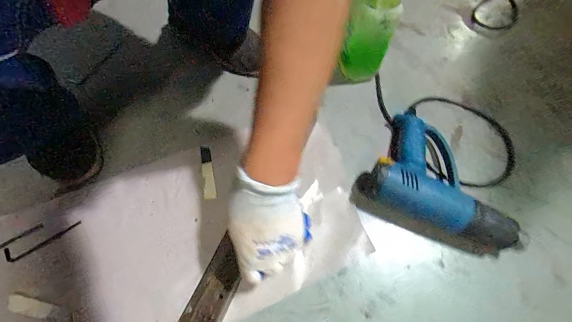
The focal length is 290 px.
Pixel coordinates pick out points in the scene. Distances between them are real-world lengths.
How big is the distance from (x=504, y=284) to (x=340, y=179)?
0.956 feet

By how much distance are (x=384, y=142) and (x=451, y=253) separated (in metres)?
0.213

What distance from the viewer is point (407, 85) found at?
23.60 inches

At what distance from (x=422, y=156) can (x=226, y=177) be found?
34.7 centimetres

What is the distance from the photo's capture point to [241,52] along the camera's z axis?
1.873 ft

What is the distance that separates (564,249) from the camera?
1.496 ft

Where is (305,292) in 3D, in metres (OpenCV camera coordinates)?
(0.030, 0.199, 0.431)

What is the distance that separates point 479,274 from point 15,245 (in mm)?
726

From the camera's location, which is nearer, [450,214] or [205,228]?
[450,214]

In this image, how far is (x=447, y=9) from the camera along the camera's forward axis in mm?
708

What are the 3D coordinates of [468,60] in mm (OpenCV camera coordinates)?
(414, -227, 647)

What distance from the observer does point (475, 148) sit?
0.518 meters

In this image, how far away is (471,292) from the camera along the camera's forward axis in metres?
0.432

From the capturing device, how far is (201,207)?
0.483 metres

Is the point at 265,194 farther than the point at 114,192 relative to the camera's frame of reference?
No

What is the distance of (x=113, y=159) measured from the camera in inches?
20.26

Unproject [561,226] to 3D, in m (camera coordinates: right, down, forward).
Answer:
(0.457, 0.109, 0.473)

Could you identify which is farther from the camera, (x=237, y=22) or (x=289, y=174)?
(x=237, y=22)

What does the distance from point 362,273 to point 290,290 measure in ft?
0.375

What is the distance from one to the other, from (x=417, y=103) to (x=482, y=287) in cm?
33.3

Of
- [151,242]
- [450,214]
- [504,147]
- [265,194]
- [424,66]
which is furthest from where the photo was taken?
[424,66]

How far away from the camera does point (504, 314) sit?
0.421 meters

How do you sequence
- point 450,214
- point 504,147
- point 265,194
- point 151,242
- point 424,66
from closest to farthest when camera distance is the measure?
point 265,194, point 450,214, point 151,242, point 504,147, point 424,66
